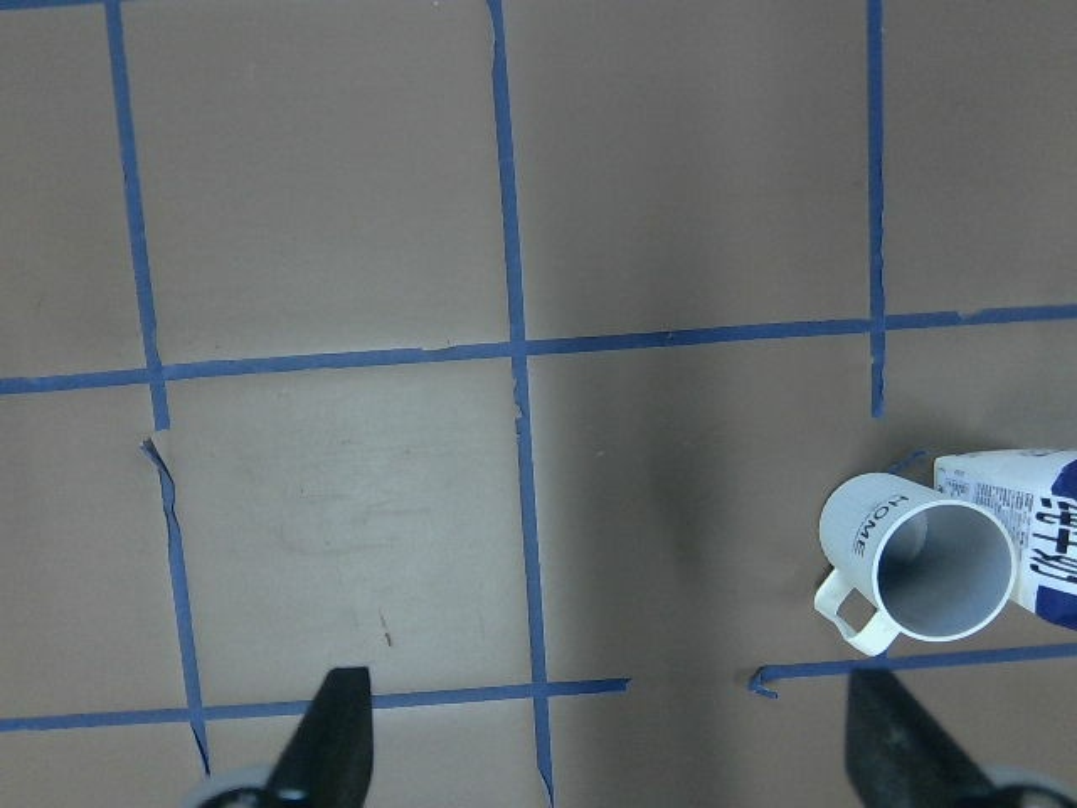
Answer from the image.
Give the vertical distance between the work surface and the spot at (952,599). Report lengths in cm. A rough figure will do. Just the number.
7
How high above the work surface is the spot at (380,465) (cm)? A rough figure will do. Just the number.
0
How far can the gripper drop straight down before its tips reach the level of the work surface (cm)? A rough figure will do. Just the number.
37
